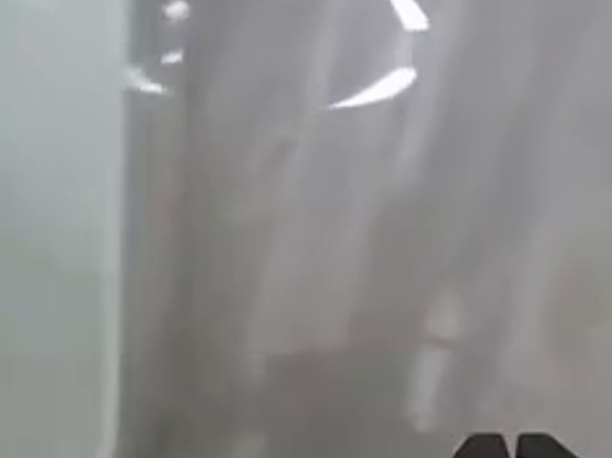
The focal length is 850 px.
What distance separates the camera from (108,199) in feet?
0.665

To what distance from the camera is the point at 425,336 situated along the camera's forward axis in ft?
0.651

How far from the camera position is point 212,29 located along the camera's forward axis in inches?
8.32

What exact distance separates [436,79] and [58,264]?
9.8cm

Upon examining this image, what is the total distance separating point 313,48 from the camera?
0.693 ft

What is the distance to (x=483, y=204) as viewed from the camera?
0.205m

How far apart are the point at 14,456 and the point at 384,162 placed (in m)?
0.107

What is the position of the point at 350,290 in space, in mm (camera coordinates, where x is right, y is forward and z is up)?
(11, 200, -15)

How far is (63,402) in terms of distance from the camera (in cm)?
19.4

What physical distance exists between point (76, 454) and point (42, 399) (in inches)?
0.56

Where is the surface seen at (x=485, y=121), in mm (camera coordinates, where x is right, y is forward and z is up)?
(45, 209, 27)

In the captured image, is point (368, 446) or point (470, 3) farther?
point (470, 3)

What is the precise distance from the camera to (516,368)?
0.197 meters

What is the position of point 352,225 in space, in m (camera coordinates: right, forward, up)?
(0.012, 0.203, 0.001)

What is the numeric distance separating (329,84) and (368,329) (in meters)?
0.060

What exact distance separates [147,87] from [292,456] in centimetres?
9.2

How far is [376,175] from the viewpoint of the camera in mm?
206

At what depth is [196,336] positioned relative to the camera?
0.197m
